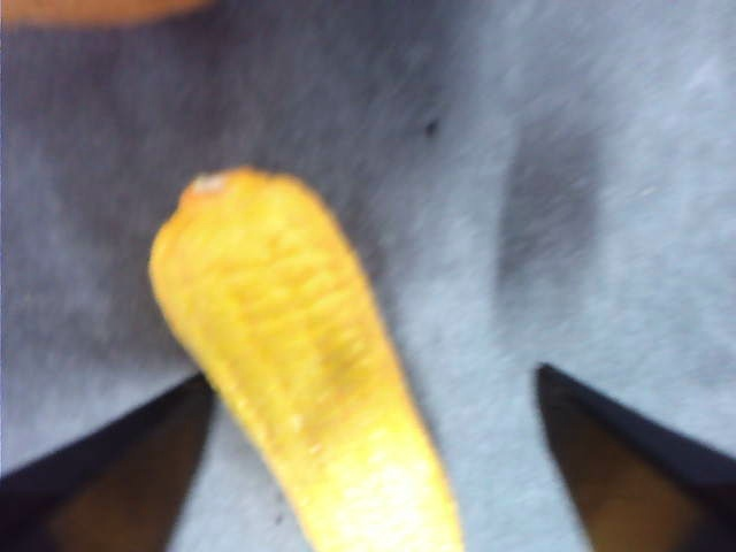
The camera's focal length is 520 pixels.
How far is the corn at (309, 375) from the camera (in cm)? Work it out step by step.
True size ≈ 3.8 cm
Endpoints: (236, 419), (385, 332)
Size in the image = √((385 − 236)² + (419 − 332)²) = 173 px
Distance = focal length × true size ÷ size in the image = 520 × 3.8 ÷ 173 = 11.4 cm
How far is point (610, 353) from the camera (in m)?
0.184
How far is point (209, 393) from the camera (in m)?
0.119
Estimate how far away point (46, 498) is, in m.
0.065
